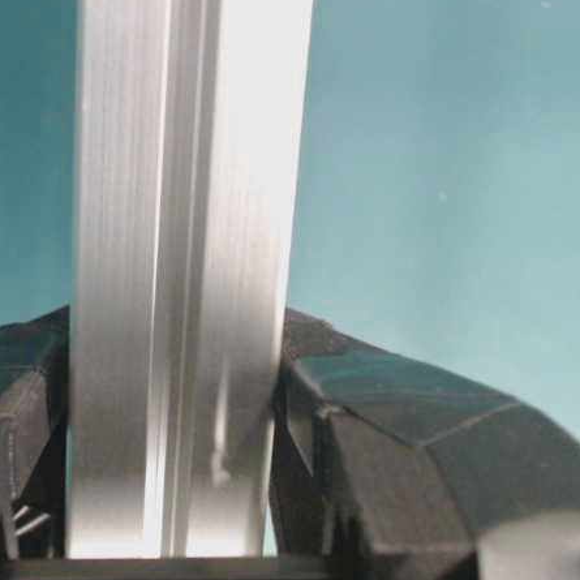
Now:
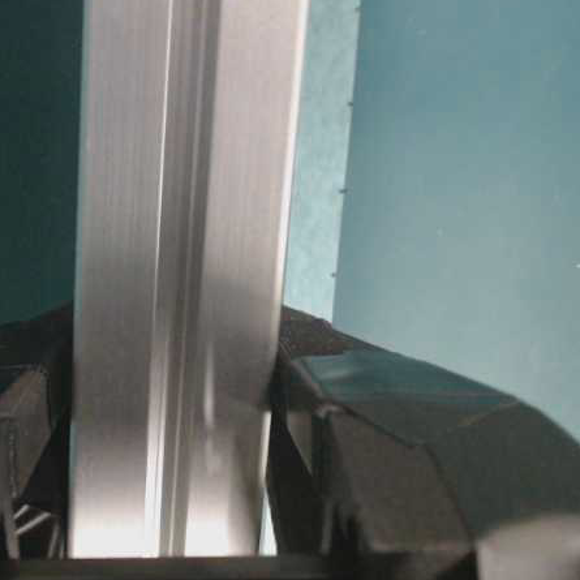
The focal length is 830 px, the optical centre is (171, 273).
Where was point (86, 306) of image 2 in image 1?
moved
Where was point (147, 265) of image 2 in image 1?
moved
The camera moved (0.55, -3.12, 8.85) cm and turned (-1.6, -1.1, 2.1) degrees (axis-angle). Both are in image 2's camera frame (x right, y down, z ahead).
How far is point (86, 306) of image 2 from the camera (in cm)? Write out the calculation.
Match in image 1: it moved, so can't triangulate
Estimated depth ≈ 11.7 cm
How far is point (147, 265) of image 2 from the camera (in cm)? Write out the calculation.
Match in image 1: it moved, so can't triangulate
Estimated depth ≈ 11.6 cm
